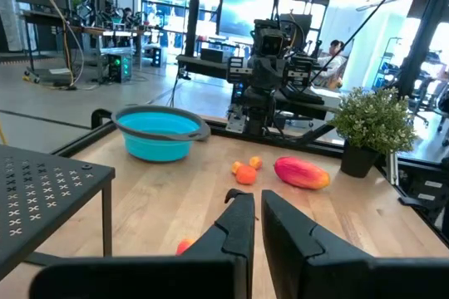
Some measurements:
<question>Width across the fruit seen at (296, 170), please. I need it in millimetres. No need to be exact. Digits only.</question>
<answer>56</answer>
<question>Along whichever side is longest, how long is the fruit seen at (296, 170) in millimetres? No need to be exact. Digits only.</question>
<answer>117</answer>
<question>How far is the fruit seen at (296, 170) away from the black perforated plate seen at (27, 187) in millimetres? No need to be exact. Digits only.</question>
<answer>459</answer>
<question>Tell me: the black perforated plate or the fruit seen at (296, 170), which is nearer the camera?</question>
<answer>black perforated plate</answer>
